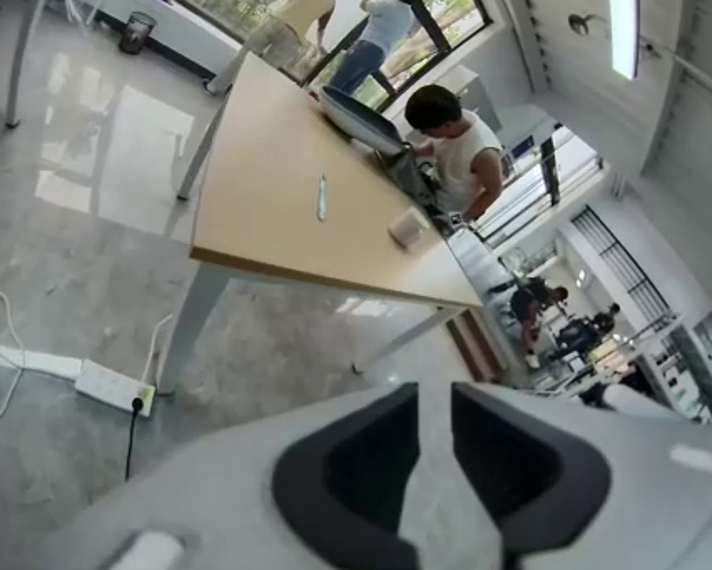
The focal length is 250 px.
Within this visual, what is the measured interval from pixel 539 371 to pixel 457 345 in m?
1.317

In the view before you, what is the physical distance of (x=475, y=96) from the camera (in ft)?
6.584

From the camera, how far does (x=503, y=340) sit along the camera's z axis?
2.488 meters

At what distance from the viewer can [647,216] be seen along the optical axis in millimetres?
2637

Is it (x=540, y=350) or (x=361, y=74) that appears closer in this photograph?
(x=361, y=74)

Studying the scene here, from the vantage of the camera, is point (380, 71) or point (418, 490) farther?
point (380, 71)

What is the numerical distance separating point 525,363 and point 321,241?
3.051 meters

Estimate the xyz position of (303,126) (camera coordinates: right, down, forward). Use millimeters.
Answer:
(-181, -478, 702)

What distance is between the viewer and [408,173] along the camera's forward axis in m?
1.046

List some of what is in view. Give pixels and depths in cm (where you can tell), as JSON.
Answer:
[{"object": "power strip", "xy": [104, 383]}, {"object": "cup", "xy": [408, 229], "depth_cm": 65.4}, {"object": "toothbrush", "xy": [321, 199], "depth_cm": 52.7}, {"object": "table", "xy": [264, 229], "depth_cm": 36.2}]

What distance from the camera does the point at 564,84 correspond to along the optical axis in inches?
70.76

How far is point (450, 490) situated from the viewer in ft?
3.664

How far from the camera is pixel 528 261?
4155 mm

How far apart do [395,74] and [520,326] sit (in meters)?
3.623

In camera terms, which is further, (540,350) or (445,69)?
(540,350)

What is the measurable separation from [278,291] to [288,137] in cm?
80.2

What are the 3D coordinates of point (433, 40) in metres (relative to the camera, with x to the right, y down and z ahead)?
(0.698, -2.718, 1.979)

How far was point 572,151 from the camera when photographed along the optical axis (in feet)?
10.536
